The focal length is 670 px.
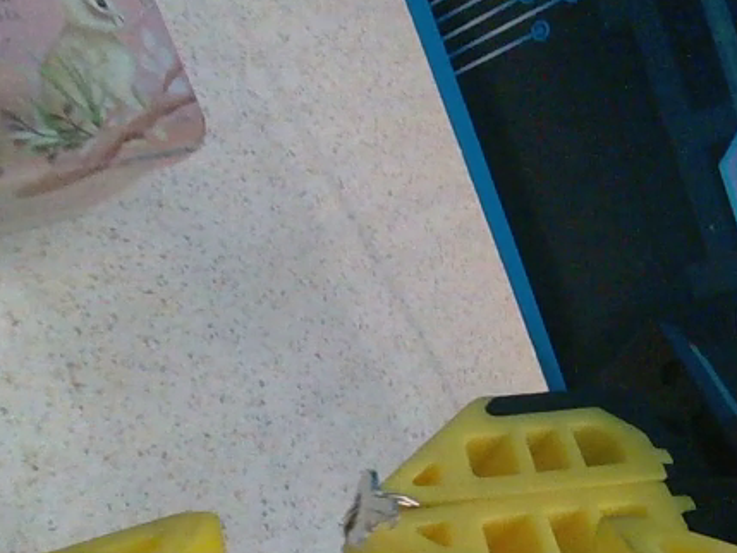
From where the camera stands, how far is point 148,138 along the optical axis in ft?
0.811

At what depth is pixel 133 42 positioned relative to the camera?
9.99 inches

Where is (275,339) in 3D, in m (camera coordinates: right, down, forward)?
(-0.053, 0.036, 0.387)

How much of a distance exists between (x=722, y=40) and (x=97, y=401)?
0.558 m

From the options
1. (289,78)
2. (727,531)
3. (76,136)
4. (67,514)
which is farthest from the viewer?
(289,78)

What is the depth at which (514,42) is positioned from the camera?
0.657 m

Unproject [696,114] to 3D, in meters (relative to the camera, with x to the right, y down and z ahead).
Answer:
(0.291, -0.144, 0.583)

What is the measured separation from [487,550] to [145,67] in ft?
0.700

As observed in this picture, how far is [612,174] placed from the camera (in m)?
0.633

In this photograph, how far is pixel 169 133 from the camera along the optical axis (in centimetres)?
25.6

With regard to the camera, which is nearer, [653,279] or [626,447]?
[626,447]

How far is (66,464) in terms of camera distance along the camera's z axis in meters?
0.277

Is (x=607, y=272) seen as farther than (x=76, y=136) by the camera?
Yes

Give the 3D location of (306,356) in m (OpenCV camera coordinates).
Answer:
(-0.037, 0.048, 0.402)

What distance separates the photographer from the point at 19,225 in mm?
271

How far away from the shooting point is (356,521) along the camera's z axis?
124 mm

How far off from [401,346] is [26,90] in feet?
1.033

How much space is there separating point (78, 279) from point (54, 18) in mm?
117

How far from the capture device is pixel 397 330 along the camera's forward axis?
48.2cm

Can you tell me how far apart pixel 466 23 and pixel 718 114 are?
259 mm

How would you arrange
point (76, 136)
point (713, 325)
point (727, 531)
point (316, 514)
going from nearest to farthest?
point (727, 531), point (76, 136), point (316, 514), point (713, 325)

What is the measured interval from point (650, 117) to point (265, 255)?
0.401 m

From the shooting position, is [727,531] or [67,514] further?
[67,514]
